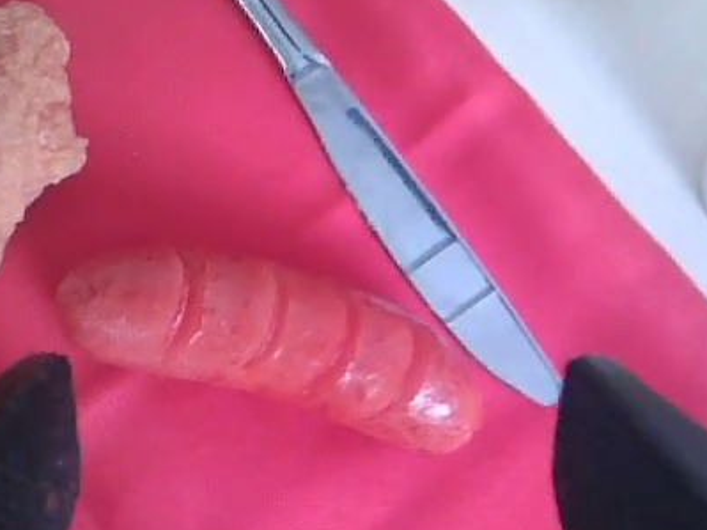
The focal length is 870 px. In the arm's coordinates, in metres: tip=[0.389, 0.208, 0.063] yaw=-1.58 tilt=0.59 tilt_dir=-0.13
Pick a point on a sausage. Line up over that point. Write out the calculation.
Sausage: pixel (266, 339)
Spot straight below the gripper: (288, 404)
Error right in the image ≈ -0.005 m
Error up in the image ≈ 0.013 m
Image right, in the arm's axes = (cos(yaw), sin(yaw)) = (cos(-1.58), sin(-1.58)) = (-0.009, -1.000)
Image up, in the arm's axes = (-sin(yaw), cos(yaw)) = (1.000, -0.009)
Move = error right × image right + error up × image up = -0.005 × (-0.009, -1.000) + 0.013 × (1.000, -0.009) = (0.013, 0.005) m
New position = tip + move = (0.389, 0.208) + (0.013, 0.005) = (0.402, 0.213) m
Length of the move = √(0.013² + 0.005²) = 0.014 m
Lined up before the move (within 0.02 m)? 0.014 < 0.02, so yes
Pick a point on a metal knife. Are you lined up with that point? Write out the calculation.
Metal knife: pixel (353, 163)
Spot straight below the gripper: (288, 404)
Error right in the image ≈ 0.015 m
Error up in the image ≈ 0.057 m
Image right, in the arm's axes = (cos(yaw), sin(yaw)) = (cos(-1.58), sin(-1.58)) = (-0.009, -1.000)
Image up, in the arm's axes = (-sin(yaw), cos(yaw)) = (1.000, -0.009)
Move = error right × image right + error up × image up = 0.015 × (-0.009, -1.000) + 0.057 × (1.000, -0.009) = (0.057, -0.016) m
New position = tip + move = (0.389, 0.208) + (0.057, -0.016) = (0.446, 0.192) m
Length of the move = √(0.057² + (-0.016)²) = 0.059 m
Lined up (within 0.02 m)? 0.059 ≥ 0.02, so no
